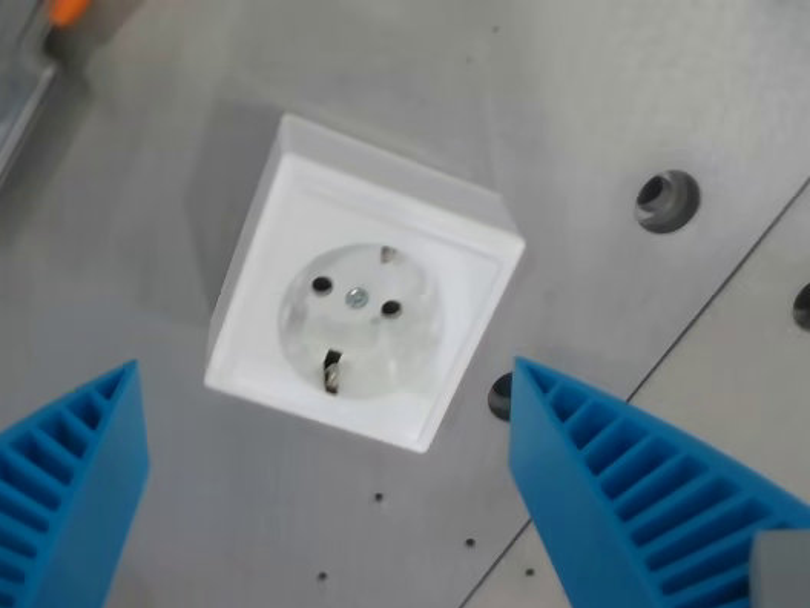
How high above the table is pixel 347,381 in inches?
1.8
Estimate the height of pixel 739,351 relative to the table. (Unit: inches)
0.0
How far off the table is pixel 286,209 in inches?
1.9
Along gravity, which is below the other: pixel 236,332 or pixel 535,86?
pixel 535,86
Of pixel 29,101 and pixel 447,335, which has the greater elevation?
pixel 447,335
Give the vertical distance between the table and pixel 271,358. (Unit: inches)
2.0
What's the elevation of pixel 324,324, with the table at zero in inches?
1.3
